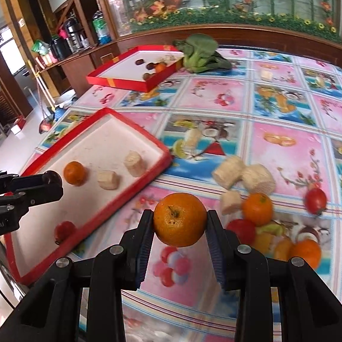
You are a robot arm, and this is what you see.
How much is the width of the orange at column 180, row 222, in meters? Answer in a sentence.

The real width of the orange at column 180, row 222 is roughly 0.03 m.

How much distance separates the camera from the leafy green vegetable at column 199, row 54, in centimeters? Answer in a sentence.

The camera is separated from the leafy green vegetable at column 199, row 54 by 38 cm.

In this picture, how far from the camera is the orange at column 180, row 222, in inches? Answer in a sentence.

The estimated depth of the orange at column 180, row 222 from the camera is 4 in.

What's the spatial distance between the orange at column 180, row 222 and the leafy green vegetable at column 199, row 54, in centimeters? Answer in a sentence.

The distance from the orange at column 180, row 222 to the leafy green vegetable at column 199, row 54 is 42 cm.

